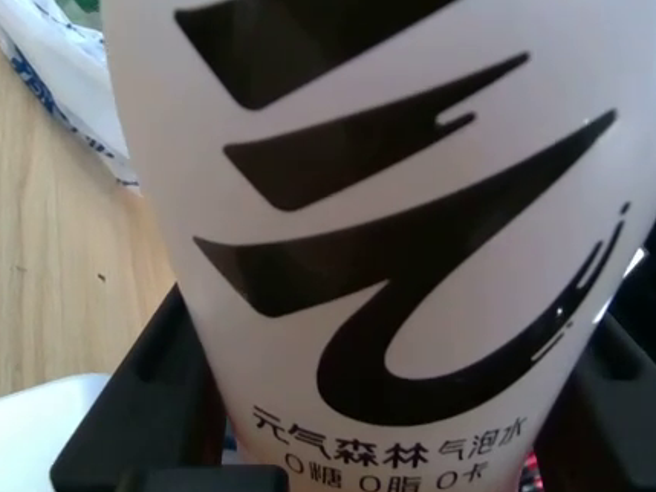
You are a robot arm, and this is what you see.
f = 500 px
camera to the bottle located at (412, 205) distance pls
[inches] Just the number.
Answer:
2.0
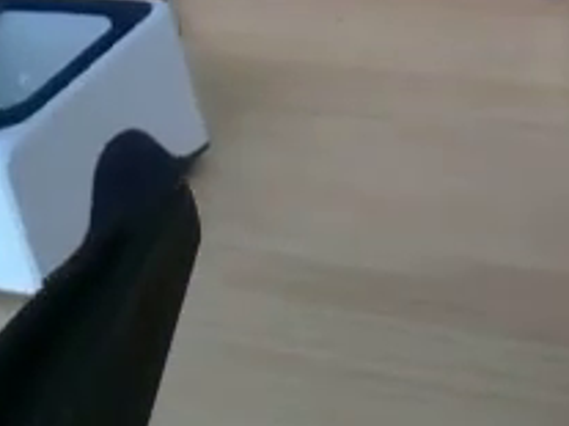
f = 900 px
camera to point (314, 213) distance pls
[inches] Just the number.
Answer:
13.9
